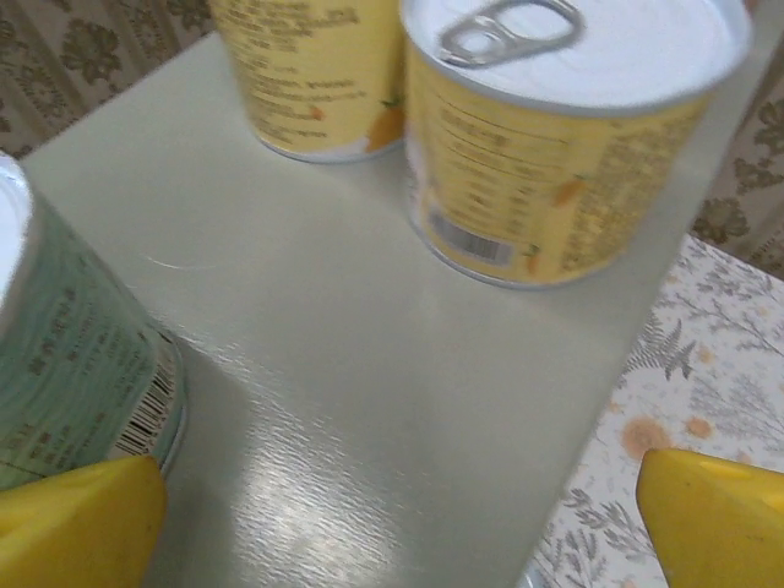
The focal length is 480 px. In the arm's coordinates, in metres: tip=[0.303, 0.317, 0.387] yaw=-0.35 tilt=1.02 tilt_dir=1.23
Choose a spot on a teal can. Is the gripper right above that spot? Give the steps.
Teal can: at (91, 368)
Spot straight below the gripper: (403, 496)
Gap right in the image: about -0.056 m
Gap up in the image: about 0.017 m
Image right, in the arm's axes = (cos(yaw), sin(yaw)) = (cos(-0.35), sin(-0.35)) = (0.939, -0.343)
Image up, in the arm's axes = (-sin(yaw), cos(yaw)) = (0.343, 0.939)
Move = gap right * image right + gap up * image up = -0.056 * (0.939, -0.343) + 0.017 * (0.343, 0.939) = (-0.047, 0.035) m
Goal = tip + move = (0.303, 0.317) + (-0.047, 0.035) = (0.256, 0.352) m
Length of the move = sqrt((-0.047)^2 + 0.035^2) = 0.059 m
Lined up (within 0.02 m)? 0.059 >= 0.02, so no
